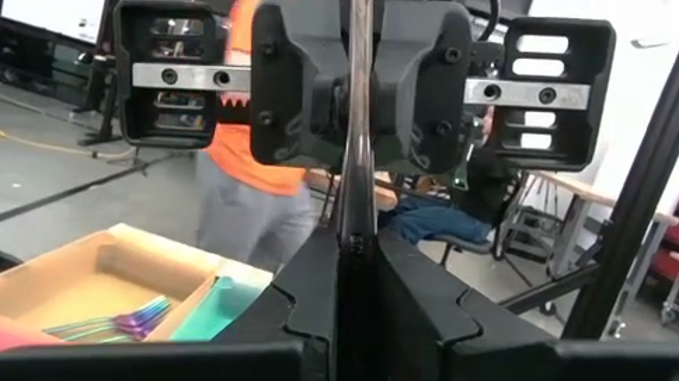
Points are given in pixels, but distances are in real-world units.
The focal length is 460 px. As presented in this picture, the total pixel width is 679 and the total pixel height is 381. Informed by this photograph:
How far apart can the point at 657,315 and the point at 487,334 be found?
15.829 ft

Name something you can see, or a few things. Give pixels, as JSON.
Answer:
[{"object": "dark black fork", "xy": [354, 126]}]

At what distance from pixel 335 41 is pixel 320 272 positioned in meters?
0.087

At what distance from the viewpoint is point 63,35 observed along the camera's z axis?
4.785 m

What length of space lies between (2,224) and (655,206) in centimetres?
283.5

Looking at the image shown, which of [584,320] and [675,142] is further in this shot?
[584,320]

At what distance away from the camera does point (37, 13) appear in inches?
183.95

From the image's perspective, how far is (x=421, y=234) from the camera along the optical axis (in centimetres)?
232.8

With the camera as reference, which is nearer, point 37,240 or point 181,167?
point 37,240

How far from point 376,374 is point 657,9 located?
512.3 cm

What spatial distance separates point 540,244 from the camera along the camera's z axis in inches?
177.38

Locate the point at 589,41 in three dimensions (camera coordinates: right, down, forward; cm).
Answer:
(9.3, -5.6, 17.1)

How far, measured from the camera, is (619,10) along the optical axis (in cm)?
425.6

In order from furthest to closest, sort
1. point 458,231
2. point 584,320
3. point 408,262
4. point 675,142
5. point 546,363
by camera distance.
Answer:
point 458,231 → point 584,320 → point 675,142 → point 408,262 → point 546,363

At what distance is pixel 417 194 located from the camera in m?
2.386

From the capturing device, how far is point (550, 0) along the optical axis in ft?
15.454

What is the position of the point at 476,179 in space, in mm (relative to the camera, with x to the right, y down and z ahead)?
(668, -54, 2272)

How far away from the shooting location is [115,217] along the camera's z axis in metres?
2.895
